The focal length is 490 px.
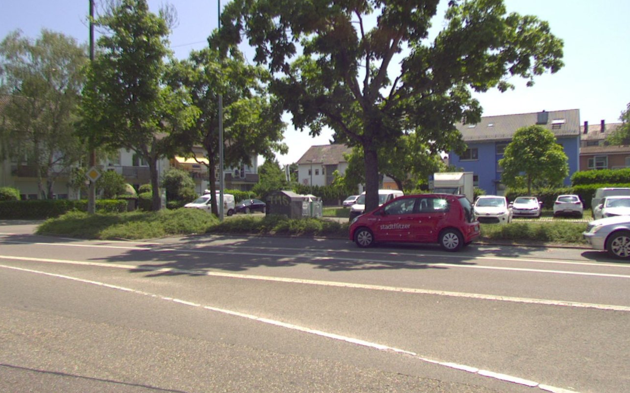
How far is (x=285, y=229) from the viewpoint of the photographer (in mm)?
17604

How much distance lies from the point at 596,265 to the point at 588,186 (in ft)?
109

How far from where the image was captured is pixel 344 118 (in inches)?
700

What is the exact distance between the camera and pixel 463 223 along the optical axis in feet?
40.6

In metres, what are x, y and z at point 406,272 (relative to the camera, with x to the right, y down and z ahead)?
(1.77, 1.43, 9.46)

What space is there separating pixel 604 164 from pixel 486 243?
6217 centimetres

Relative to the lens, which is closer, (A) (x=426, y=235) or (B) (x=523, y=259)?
(B) (x=523, y=259)

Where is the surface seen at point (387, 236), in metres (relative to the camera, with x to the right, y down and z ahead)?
(1.96, 1.04, 13.24)

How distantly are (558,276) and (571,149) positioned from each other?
1699 inches

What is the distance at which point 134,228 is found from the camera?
1878 centimetres

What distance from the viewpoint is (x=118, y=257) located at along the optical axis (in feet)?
41.0

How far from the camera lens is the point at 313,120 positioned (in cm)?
1609

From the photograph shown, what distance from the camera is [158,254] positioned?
1296 cm

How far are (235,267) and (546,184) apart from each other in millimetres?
39190

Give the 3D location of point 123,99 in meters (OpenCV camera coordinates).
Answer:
(-8.01, -3.95, 20.26)

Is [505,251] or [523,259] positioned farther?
[505,251]

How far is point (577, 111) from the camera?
169 ft

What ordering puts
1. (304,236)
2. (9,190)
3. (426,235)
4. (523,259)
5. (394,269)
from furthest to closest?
(9,190) → (304,236) → (426,235) → (523,259) → (394,269)

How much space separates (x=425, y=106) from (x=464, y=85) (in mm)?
3174

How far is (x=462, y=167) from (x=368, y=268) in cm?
4433

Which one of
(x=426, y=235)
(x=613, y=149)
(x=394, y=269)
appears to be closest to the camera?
(x=394, y=269)

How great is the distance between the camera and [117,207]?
3788 centimetres

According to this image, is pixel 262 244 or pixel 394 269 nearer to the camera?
pixel 394 269
